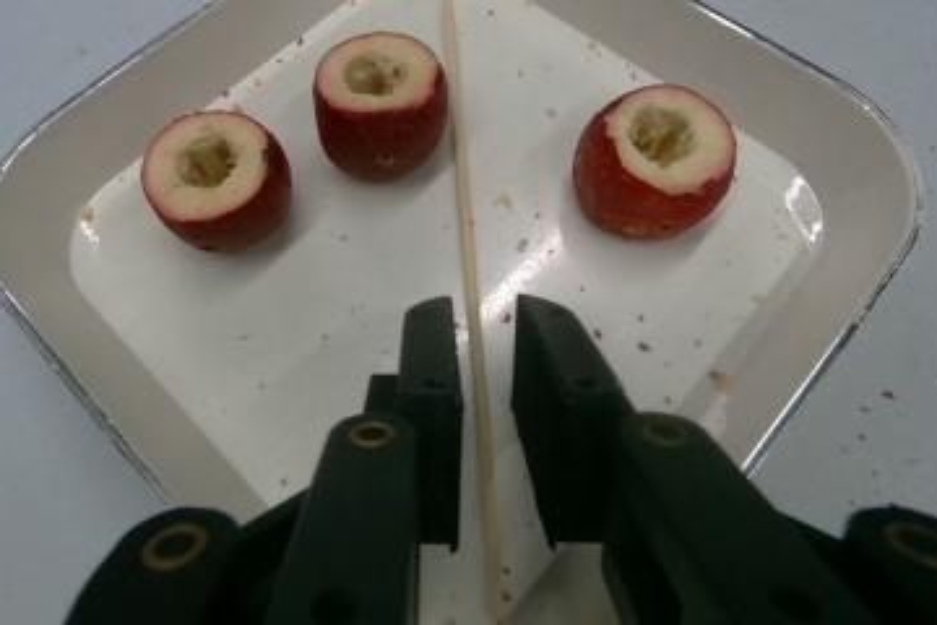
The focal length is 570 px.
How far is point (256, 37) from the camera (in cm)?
14.4
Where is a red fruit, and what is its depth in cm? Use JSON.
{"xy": [214, 167], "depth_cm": 12.3}
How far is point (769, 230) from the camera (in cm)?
12.4
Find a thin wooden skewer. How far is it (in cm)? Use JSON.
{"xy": [490, 537], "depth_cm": 10.3}
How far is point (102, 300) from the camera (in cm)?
12.5
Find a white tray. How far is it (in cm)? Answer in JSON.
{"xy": [214, 352], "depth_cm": 11.8}
